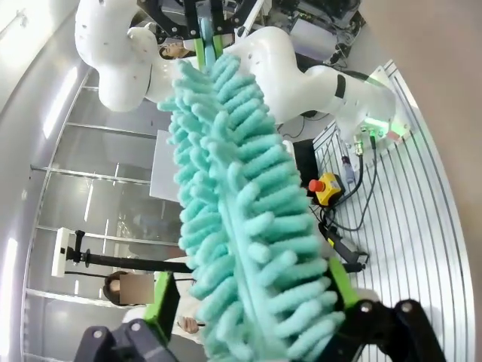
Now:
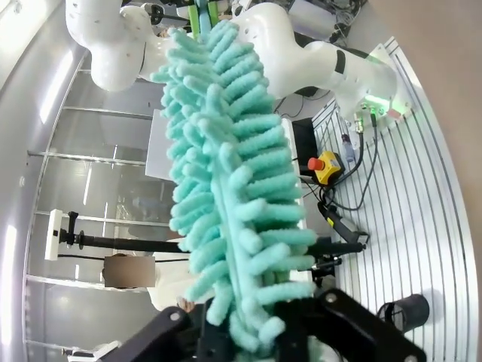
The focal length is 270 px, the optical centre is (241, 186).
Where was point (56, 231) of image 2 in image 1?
[63, 248]
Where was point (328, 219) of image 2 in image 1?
[329, 239]
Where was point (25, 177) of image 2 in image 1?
[27, 191]
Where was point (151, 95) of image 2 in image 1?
[154, 114]
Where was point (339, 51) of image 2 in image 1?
[339, 76]
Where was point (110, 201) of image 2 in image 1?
[111, 218]
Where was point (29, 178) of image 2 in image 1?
[32, 192]
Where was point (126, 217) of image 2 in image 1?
[126, 235]
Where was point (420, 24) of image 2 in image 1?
[418, 48]
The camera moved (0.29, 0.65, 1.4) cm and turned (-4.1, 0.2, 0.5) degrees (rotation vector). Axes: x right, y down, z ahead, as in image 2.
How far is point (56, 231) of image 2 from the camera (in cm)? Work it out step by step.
In image 1: (63, 248)
Lens distortion: too large to triangulate
Estimated depth ≈ 33.2 cm
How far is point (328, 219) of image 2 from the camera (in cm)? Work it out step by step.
In image 1: (329, 239)
Lens distortion: small
Corrected for the turn = (329, 239) rotated by (4.1, -0.2, -0.5) degrees = (327, 218)
Shift in x = 327 - 328 = -1 px, too small to triangulate
Estimated depth ≈ 79.7 cm
